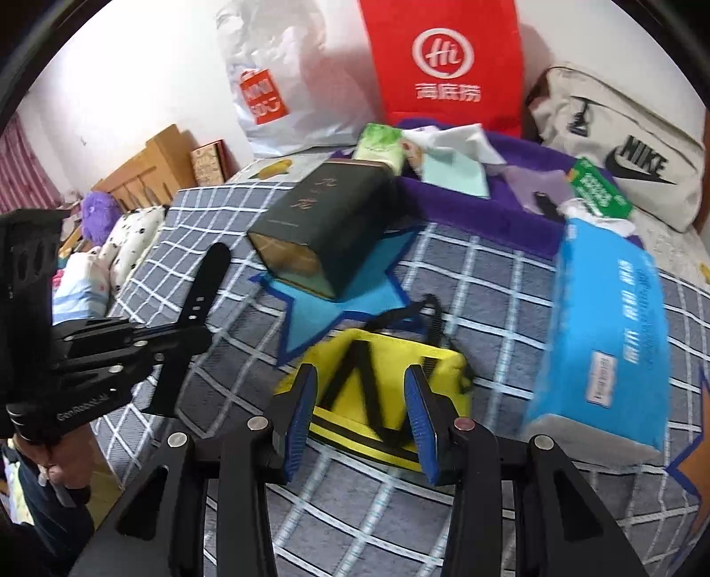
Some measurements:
Camera distance of the surface at 381,133?
1: 7 in 2: 11 in
2
Camera distance of the surface at 393,441?
1: 5 in 2: 2 in
1
Camera distance of the surface at 423,202?
1: 20 in 2: 9 in
2
Camera distance of the surface at 504,112?
1: 24 in 2: 17 in 3: 8 in 4: 11 in
4
Camera distance of the surface at 440,493?
1: 5 in 2: 22 in 3: 10 in 4: 46 in
1
Camera distance of the surface at 435,329?
1: 7 in 2: 4 in
1
